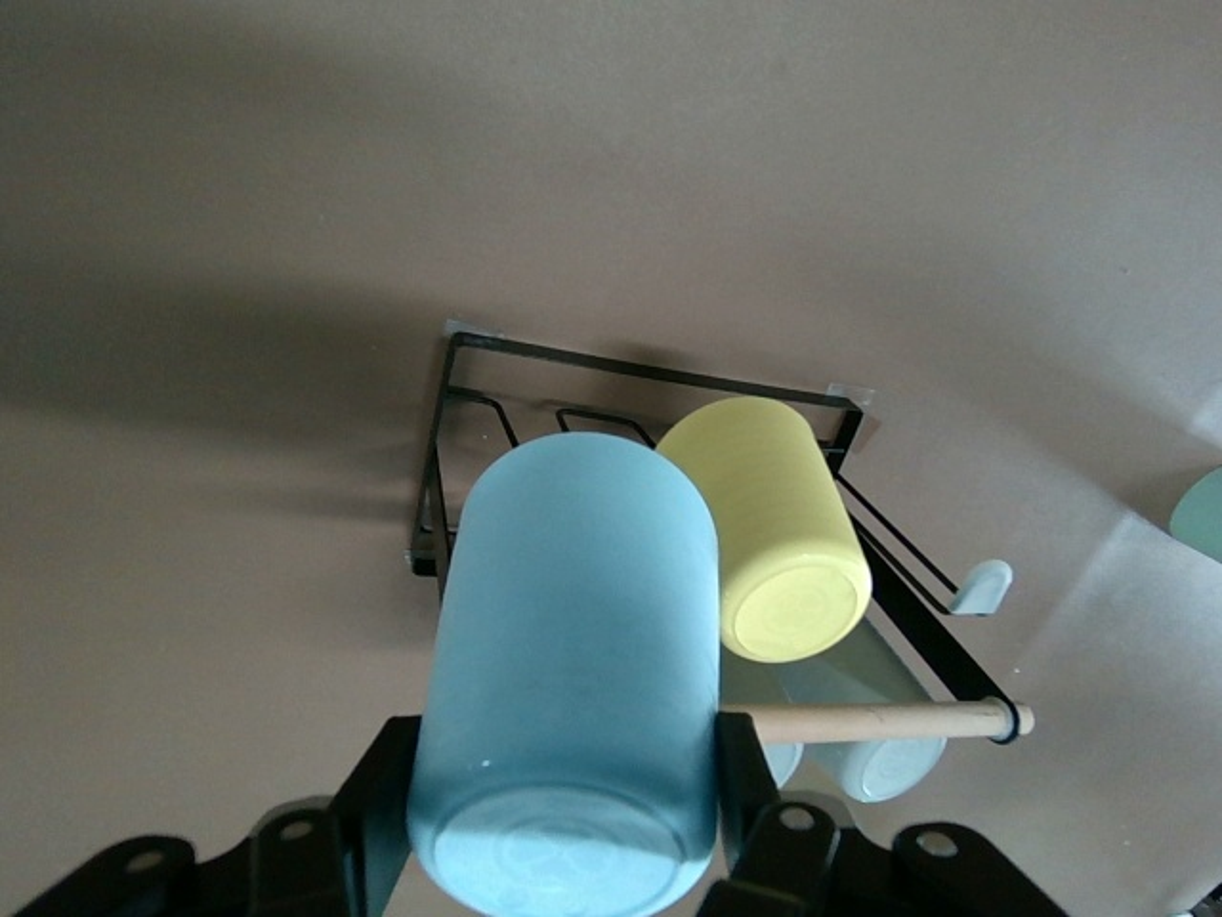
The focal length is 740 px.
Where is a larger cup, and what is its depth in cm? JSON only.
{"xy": [795, 574], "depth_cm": 24.0}
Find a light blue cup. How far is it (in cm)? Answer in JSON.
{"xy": [562, 801], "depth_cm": 11.1}
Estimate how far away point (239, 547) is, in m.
0.362
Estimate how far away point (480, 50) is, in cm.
28.4
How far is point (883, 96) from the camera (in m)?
0.337
